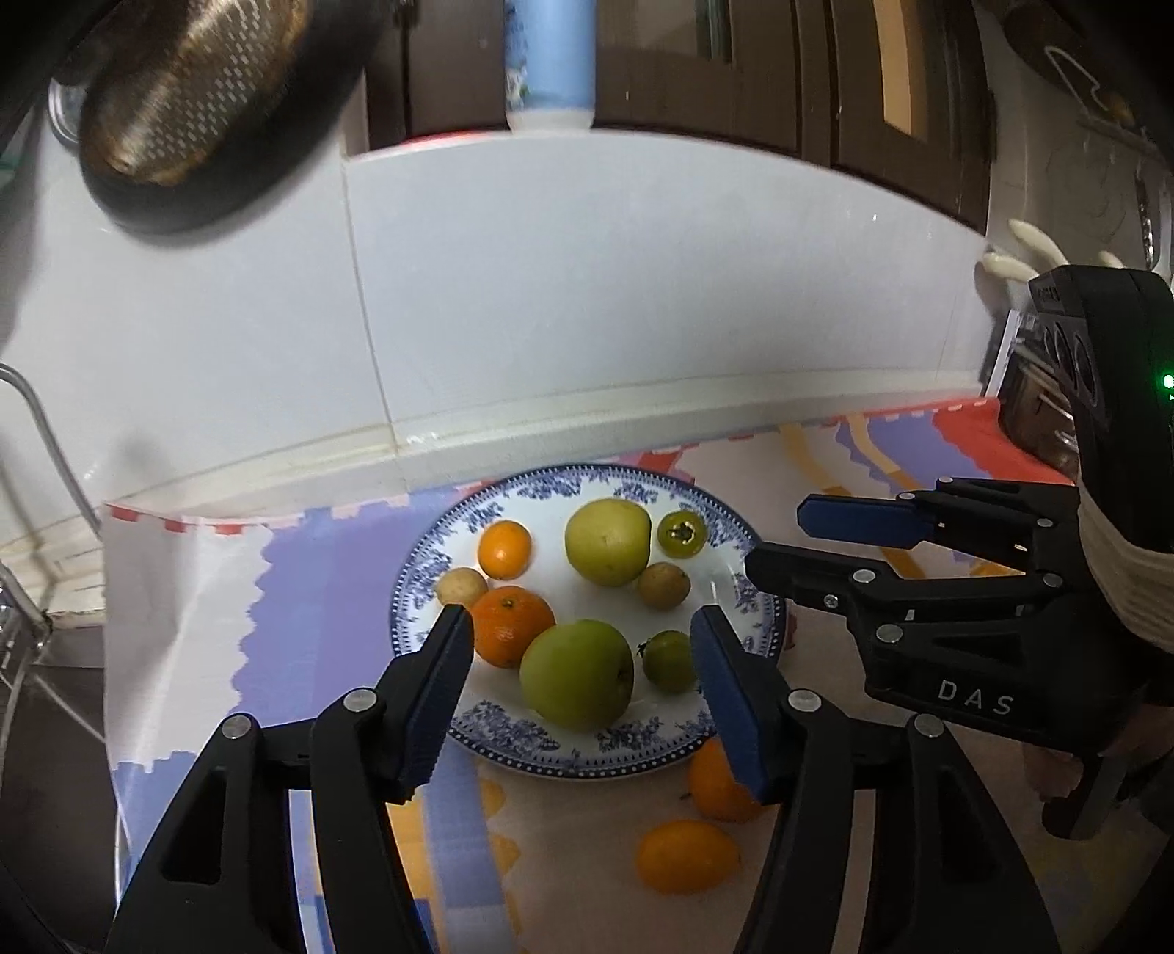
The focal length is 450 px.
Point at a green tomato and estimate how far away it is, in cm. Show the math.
Location: (682, 535)
Edge pixels: (674, 511), (689, 557)
Apparent span = √((689 - 674)² + (557 - 511)²) = 48 px
Actual span ≈ 2.9 cm
Distance = focal length · actual span / apparent span = 450 · 2.9 / 48 = 27.2 cm
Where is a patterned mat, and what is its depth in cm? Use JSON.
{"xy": [293, 587], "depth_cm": 25.3}
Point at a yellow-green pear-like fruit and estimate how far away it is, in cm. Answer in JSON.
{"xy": [608, 541], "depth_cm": 23.3}
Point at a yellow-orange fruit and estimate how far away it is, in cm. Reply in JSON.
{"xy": [686, 855], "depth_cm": 12.0}
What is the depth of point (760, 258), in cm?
28.5
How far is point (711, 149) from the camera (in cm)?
22.6
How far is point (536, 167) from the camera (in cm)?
21.6
